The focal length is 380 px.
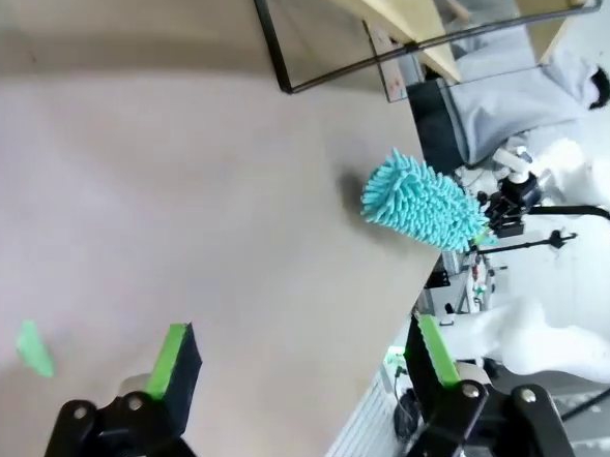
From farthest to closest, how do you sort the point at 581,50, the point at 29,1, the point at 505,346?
the point at 581,50, the point at 505,346, the point at 29,1

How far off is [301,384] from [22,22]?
1.293 feet

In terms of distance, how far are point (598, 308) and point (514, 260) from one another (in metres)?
0.982

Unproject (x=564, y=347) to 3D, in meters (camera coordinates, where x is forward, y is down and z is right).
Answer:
(0.701, 0.278, 0.611)

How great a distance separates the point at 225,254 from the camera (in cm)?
30.4

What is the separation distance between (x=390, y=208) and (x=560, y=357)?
0.622 meters

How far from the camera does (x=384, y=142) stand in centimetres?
68.3

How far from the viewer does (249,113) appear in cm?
35.7

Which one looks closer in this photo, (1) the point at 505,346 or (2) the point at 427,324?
(2) the point at 427,324

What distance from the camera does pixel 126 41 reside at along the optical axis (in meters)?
0.241

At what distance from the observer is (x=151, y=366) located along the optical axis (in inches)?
8.87

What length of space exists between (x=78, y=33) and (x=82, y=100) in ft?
0.177

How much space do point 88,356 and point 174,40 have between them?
257 mm

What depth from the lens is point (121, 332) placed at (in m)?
0.213

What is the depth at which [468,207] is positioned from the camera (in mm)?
587

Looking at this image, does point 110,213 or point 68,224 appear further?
point 110,213

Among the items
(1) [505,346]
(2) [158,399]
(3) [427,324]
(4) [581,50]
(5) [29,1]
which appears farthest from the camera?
(4) [581,50]

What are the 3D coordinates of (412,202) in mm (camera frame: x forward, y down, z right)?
(501, -36, 148)

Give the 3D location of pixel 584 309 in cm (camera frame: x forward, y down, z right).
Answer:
(267.5, 72.3, 253.0)

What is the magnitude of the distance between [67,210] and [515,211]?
748 mm

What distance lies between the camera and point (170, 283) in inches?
9.94

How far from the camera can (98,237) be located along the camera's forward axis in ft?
0.690

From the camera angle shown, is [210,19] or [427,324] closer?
[427,324]
